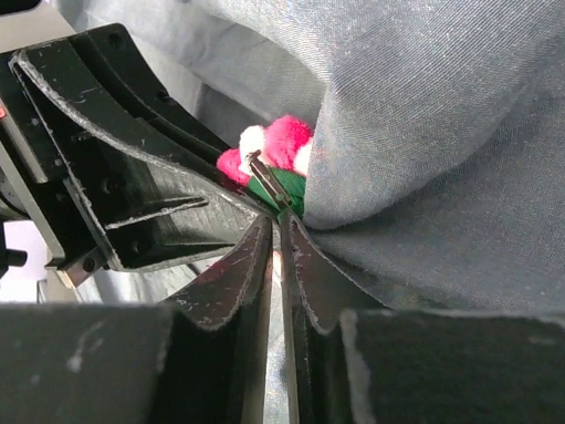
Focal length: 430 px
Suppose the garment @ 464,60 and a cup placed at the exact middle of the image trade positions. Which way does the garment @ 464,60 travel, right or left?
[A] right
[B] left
[B] left
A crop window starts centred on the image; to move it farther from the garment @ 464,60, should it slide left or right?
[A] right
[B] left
[B] left
